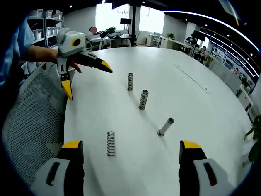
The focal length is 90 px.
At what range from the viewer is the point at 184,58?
0.69 metres

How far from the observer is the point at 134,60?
46.8 centimetres

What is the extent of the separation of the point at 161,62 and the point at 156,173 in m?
0.54

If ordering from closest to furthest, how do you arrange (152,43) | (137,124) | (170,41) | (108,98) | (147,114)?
1. (137,124)
2. (147,114)
3. (108,98)
4. (170,41)
5. (152,43)

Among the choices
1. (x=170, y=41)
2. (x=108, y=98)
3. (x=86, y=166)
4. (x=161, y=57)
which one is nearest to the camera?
(x=86, y=166)

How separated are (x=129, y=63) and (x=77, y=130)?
0.39 m

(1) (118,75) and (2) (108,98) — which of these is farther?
(1) (118,75)

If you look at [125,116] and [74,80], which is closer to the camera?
[125,116]

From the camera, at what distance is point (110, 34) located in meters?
0.78

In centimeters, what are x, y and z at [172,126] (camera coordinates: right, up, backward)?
(10.3, -7.0, -19.1)

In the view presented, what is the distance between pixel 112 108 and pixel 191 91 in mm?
311

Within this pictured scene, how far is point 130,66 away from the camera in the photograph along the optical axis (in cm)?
40.7

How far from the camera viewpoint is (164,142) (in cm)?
16.2

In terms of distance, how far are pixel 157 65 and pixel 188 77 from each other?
0.611ft

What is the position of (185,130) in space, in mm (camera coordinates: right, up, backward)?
(141, -82, -181)

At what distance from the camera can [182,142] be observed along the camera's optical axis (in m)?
0.09

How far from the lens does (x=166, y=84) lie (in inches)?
12.46

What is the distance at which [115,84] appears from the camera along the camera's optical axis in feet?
0.99

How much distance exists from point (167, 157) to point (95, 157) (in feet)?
0.48

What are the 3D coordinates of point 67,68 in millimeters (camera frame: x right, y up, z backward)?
(-160, 76, -171)

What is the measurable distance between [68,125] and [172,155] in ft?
0.85

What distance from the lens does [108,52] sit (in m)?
0.60

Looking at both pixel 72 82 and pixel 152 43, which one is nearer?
pixel 72 82
